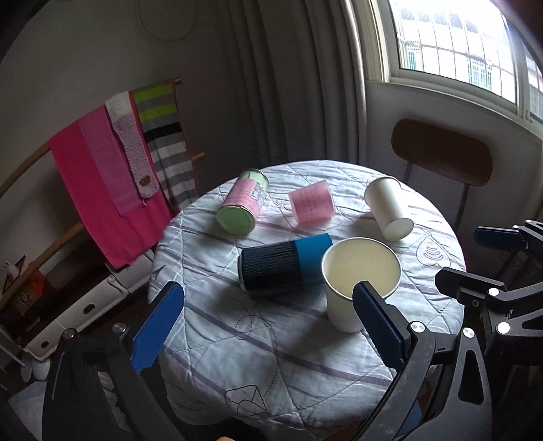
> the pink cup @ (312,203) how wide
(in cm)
6.6
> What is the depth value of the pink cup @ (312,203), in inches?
12.7
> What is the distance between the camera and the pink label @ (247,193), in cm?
34.5
